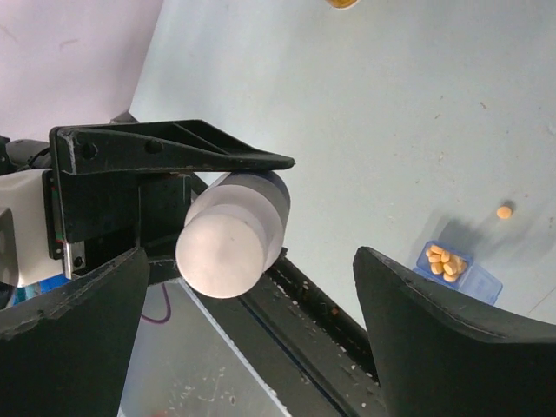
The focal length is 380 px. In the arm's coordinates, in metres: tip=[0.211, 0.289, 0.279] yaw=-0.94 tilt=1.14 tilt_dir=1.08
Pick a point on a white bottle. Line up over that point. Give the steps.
White bottle: pixel (229, 241)
Going straight down, the gripper lands at: (440, 244)
Offset right in the picture ≈ -0.013 m
Offset up in the picture ≈ 0.004 m
Picture right, in the arm's axes = (cos(yaw), sin(yaw)) = (cos(-0.94), sin(-0.94)) = (0.590, -0.808)
Picture up, in the arm's axes = (-sin(yaw), cos(yaw)) = (0.808, 0.590)
Move = offset right × picture right + offset up × picture up = -0.013 × (0.590, -0.808) + 0.004 × (0.808, 0.590) = (-0.004, 0.013) m
Goal = tip + move = (0.211, 0.289) + (-0.004, 0.013) = (0.207, 0.302) m
Distance to move = √((-0.004)² + 0.013²) = 0.014 m
Already lined up (within 0.02 m)? 0.014 < 0.02, so yes
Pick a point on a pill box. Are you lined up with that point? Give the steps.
Pill box: pixel (475, 284)
Going straight down, the gripper lands at: (440, 244)
Offset right in the picture ≈ 0.024 m
Offset up in the picture ≈ -0.035 m
Picture right, in the arm's axes = (cos(yaw), sin(yaw)) = (cos(-0.94), sin(-0.94)) = (0.590, -0.808)
Picture up, in the arm's axes = (-sin(yaw), cos(yaw)) = (0.808, 0.590)
Move = offset right × picture right + offset up × picture up = 0.024 × (0.590, -0.808) + (-0.035) × (0.808, 0.590) = (-0.014, -0.040) m
Goal = tip + move = (0.211, 0.289) + (-0.014, -0.040) = (0.197, 0.249) m
Distance to move = √((-0.014)² + (-0.040)²) = 0.042 m
Lined up (within 0.02 m)? 0.042 ≥ 0.02, so no
